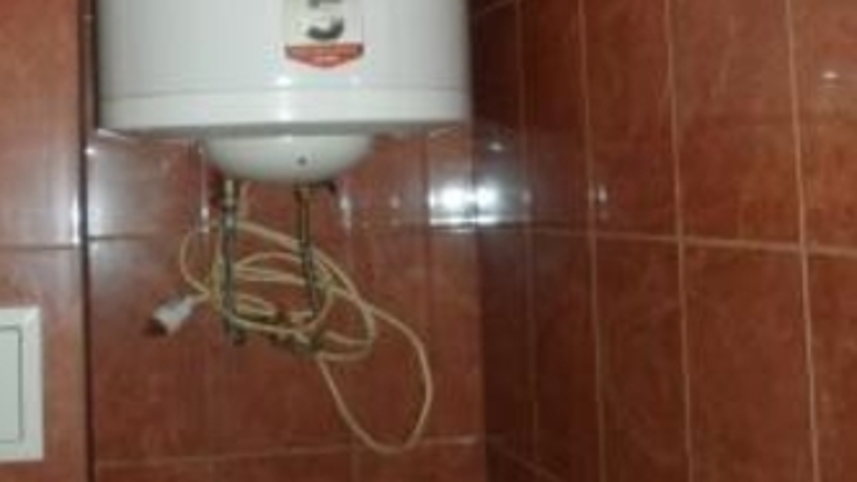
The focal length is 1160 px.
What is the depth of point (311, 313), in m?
1.486
